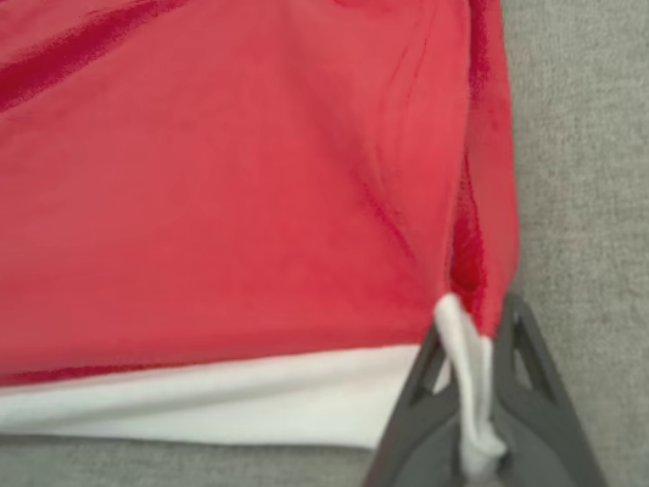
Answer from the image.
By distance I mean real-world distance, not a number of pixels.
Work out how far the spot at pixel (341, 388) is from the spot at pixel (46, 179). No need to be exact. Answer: About 13 centimetres
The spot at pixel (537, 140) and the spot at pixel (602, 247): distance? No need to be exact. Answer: About 3 centimetres
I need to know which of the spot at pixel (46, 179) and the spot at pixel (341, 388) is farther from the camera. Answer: The spot at pixel (46, 179)
